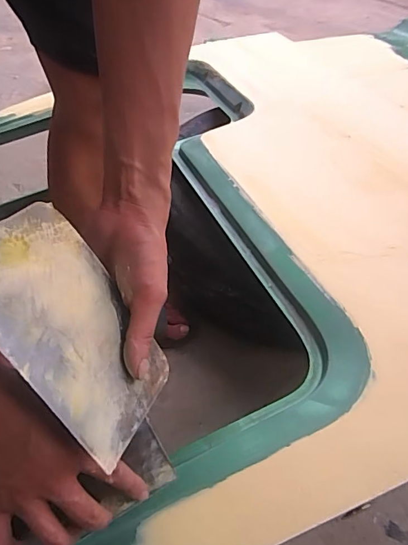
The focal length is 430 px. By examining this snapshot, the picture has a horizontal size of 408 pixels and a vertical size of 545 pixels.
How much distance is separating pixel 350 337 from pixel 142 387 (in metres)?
0.265

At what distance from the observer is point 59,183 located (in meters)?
0.595

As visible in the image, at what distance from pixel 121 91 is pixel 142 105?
1.8 cm

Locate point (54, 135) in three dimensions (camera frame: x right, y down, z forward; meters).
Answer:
(-0.194, -0.176, 0.562)

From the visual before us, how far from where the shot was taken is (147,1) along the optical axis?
29.6cm

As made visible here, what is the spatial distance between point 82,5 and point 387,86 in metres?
0.818

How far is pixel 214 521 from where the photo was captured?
367mm

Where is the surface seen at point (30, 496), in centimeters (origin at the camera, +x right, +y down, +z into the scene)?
(-12.1, 15.6, 29.5)

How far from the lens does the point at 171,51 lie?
310mm

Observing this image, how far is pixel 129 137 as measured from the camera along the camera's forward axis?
1.077ft

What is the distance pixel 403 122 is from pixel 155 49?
0.686 meters

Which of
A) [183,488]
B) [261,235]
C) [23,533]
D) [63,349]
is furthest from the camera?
[261,235]

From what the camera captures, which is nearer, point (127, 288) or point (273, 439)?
point (127, 288)

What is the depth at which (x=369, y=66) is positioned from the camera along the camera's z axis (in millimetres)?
1132

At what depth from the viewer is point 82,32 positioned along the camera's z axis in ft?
1.461

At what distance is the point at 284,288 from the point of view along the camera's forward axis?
1.850 ft

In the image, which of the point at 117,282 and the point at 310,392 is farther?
the point at 310,392

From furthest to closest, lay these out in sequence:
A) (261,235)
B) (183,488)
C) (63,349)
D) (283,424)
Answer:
(261,235) → (283,424) → (183,488) → (63,349)

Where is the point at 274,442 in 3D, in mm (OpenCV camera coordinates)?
(67, 164, 413)

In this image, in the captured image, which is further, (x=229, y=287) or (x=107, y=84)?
(x=229, y=287)

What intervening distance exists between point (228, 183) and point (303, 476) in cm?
45.6

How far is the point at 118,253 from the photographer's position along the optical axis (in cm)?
33.2

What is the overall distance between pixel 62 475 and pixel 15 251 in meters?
0.160
